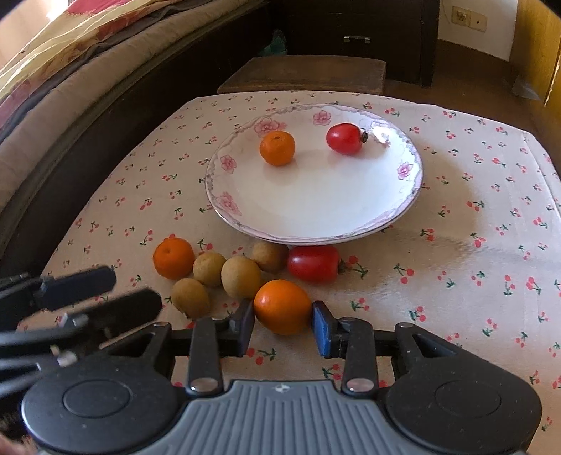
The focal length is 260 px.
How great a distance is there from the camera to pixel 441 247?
0.179 meters

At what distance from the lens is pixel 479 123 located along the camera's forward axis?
25.8 centimetres

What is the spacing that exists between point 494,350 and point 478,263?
0.070m

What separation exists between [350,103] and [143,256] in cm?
30.5

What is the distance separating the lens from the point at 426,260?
176 mm

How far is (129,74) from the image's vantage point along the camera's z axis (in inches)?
13.50

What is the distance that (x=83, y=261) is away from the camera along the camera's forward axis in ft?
0.754

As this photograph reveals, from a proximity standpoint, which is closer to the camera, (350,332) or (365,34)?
(350,332)

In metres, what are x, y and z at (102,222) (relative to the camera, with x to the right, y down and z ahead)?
(-0.208, -0.010, 0.260)

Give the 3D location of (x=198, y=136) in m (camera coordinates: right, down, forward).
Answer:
(-0.111, -0.124, 0.333)

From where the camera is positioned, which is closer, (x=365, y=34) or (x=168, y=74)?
(x=168, y=74)

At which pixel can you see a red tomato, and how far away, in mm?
[344, 139], 235 mm

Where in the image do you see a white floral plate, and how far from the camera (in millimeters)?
(315, 200), 222 millimeters

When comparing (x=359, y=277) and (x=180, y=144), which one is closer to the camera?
(x=359, y=277)

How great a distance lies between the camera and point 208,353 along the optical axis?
0.227ft

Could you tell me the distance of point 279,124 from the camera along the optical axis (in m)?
0.274

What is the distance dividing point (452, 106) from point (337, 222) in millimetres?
843

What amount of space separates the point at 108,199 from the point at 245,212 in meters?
0.200

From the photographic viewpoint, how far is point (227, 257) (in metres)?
0.209
